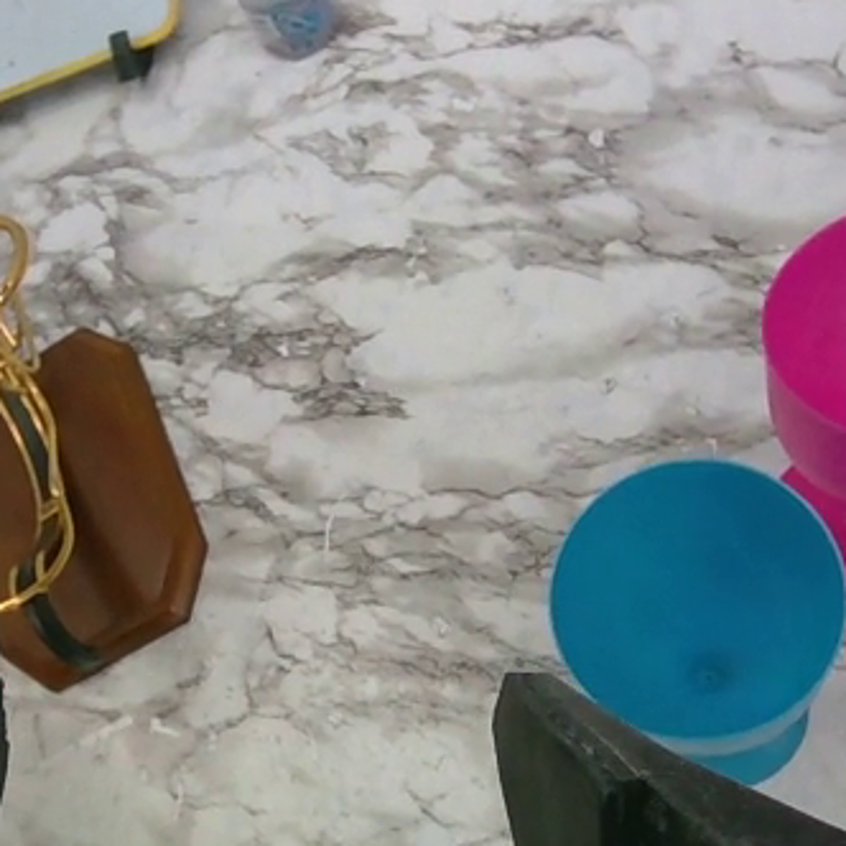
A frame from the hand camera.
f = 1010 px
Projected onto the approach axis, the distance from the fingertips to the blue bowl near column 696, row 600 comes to 0.114 m.
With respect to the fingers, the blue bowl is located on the right.
